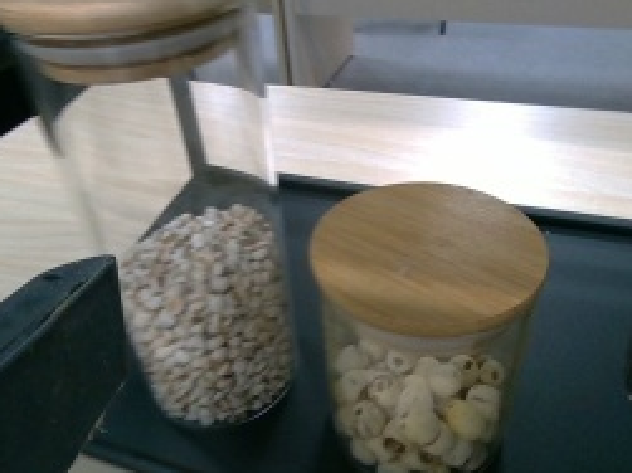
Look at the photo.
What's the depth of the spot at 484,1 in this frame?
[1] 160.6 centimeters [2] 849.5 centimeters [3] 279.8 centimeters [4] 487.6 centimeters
[1] 160.6 centimeters

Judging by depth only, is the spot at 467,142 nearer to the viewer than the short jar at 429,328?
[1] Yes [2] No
[2] No

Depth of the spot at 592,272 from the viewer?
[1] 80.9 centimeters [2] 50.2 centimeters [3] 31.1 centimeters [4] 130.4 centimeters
[3] 31.1 centimeters

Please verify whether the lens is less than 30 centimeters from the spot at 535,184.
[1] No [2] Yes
[1] No

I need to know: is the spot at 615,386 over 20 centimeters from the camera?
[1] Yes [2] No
[1] Yes

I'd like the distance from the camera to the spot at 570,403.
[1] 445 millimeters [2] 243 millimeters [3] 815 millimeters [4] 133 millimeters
[2] 243 millimeters

